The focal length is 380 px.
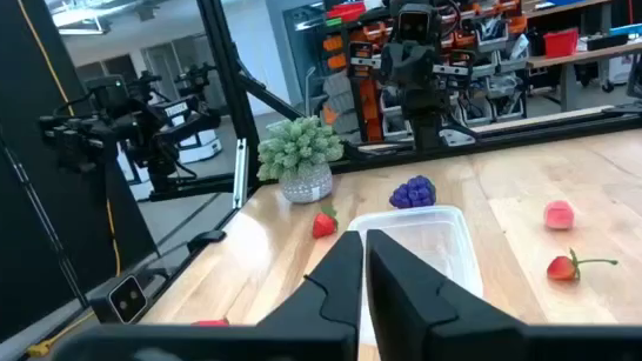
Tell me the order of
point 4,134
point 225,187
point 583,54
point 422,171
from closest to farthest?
1. point 422,171
2. point 225,187
3. point 4,134
4. point 583,54

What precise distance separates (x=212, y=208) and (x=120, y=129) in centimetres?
25.1

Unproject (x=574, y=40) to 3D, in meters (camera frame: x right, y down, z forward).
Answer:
(1.542, -0.851, 2.292)

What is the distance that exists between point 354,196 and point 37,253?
232.4cm

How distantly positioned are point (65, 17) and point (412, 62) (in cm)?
523.1

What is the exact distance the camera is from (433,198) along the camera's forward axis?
0.524 meters

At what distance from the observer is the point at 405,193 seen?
0.527 m

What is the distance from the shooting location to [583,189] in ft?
1.617

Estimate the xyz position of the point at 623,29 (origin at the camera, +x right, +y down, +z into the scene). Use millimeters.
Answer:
(1926, -957, 2393)

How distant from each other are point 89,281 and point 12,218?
0.592 meters

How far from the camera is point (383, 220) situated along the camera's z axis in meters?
0.435

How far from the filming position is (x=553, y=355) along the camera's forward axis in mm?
35

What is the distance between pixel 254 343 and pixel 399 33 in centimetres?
62.1

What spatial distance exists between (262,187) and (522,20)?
7.829 feet

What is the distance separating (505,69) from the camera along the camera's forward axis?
246.4cm

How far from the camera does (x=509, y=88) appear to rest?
2590mm

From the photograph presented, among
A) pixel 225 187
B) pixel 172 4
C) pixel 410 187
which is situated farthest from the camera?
pixel 172 4

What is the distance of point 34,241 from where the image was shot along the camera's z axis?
85.62 inches

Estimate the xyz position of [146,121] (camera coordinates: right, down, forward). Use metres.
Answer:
(-0.405, -0.136, 0.881)

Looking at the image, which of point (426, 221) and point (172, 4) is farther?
point (172, 4)

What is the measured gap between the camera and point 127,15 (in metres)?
4.480

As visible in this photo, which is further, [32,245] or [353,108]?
[353,108]
